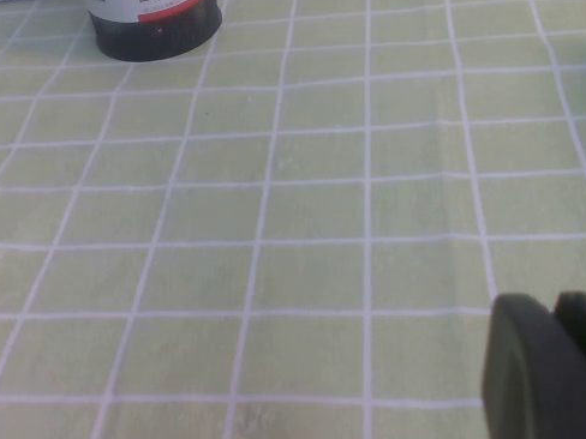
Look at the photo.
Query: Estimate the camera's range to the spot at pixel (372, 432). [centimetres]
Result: About 24 cm.
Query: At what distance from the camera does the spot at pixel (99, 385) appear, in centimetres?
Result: About 27 cm.
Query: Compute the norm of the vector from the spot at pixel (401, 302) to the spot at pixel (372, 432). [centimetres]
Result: About 6 cm.
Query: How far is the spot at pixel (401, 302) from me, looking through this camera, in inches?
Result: About 11 in.
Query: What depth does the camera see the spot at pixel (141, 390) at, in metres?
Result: About 0.26 m.
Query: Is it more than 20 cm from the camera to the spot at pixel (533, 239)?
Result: Yes.
